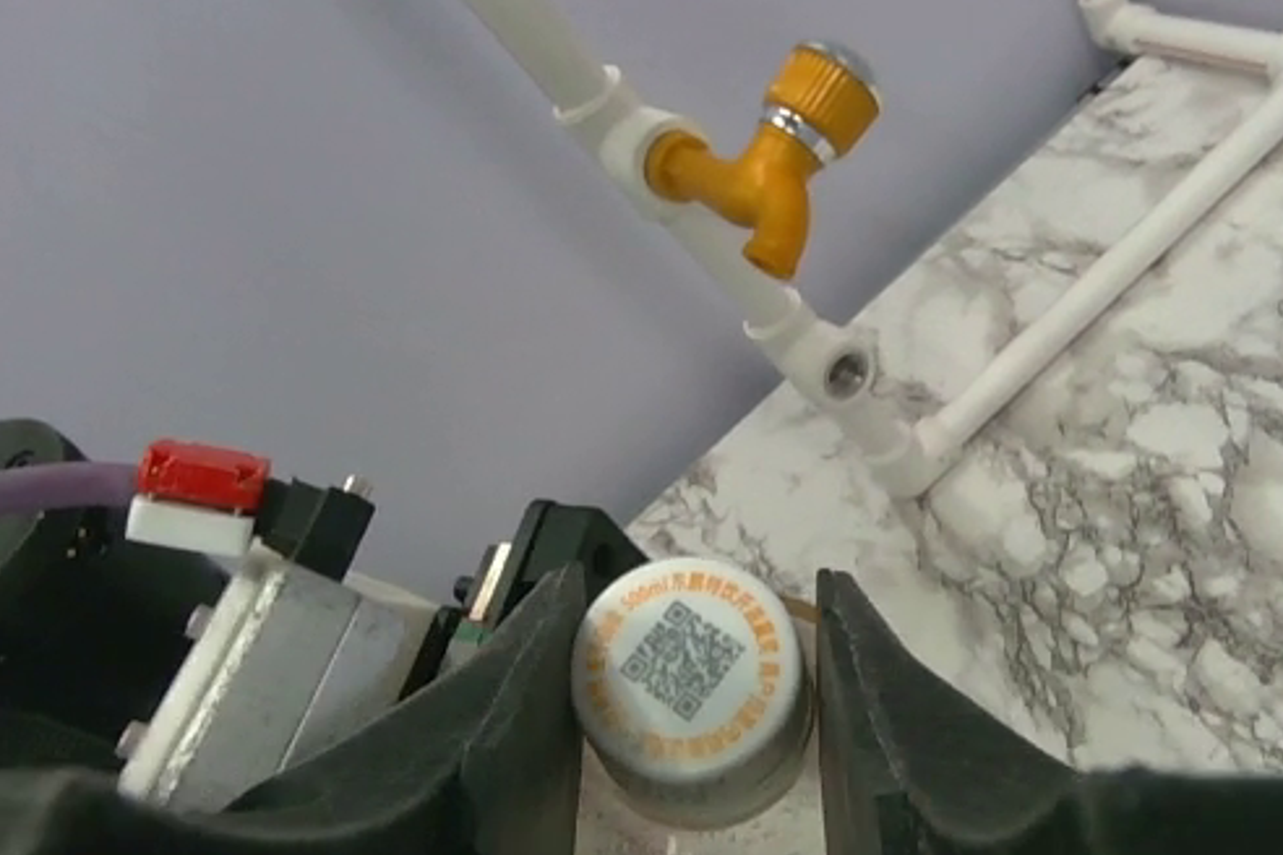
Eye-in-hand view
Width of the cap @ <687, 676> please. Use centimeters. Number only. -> 2.8
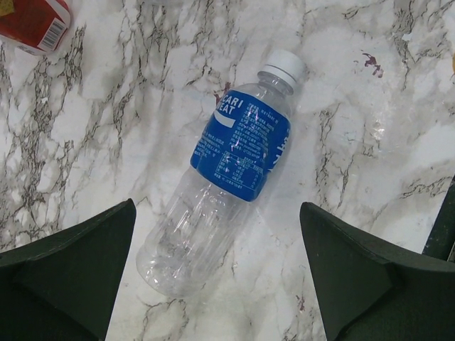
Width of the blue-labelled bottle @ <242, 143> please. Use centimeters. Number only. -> 6.3
